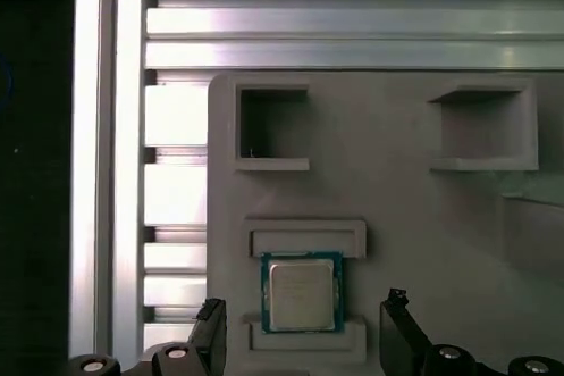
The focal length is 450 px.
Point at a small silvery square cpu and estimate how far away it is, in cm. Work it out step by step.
Location: (304, 282)
Edge pixels: (262, 292), (342, 292)
Size in the image = 342 - 262 = 80 px
True size ≈ 3.7 cm
Depth = focal length × true size / size in the image = 450 × 3.7 / 80 = 20.8 cm
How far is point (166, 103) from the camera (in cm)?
23.1
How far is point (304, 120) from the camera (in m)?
0.22
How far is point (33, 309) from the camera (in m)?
1.07
